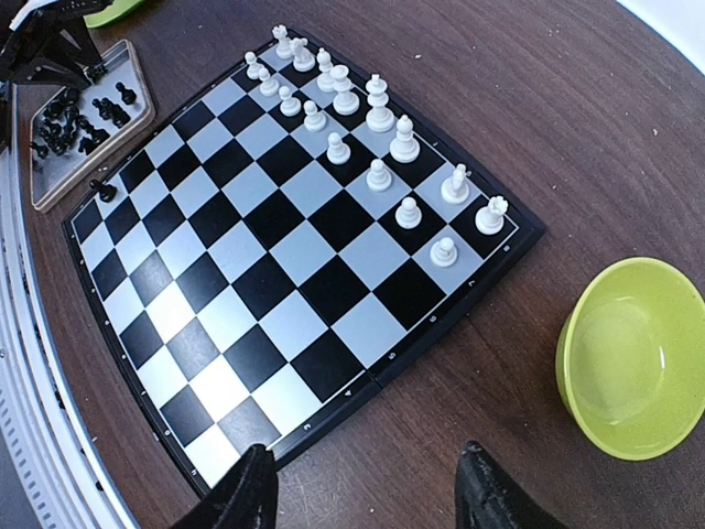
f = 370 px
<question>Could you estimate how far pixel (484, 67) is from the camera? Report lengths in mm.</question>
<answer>278</answer>
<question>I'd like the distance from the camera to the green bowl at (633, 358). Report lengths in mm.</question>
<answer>193</answer>
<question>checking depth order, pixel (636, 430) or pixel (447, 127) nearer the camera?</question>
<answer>pixel (636, 430)</answer>
